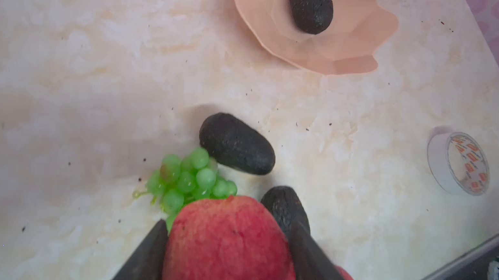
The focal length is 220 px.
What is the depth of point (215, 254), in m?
0.079
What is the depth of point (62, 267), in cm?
20.4
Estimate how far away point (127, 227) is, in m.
0.225
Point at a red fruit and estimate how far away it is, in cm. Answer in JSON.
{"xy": [227, 260], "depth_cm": 7.8}
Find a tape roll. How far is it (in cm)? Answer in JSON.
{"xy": [471, 181], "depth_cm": 33.5}
